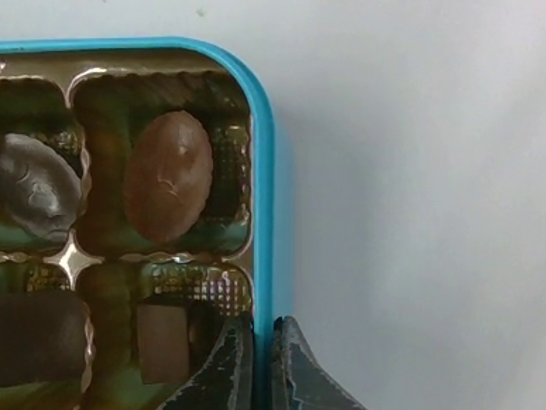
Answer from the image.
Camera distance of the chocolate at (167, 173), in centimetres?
15.7

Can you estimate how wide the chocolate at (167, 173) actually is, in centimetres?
2.4

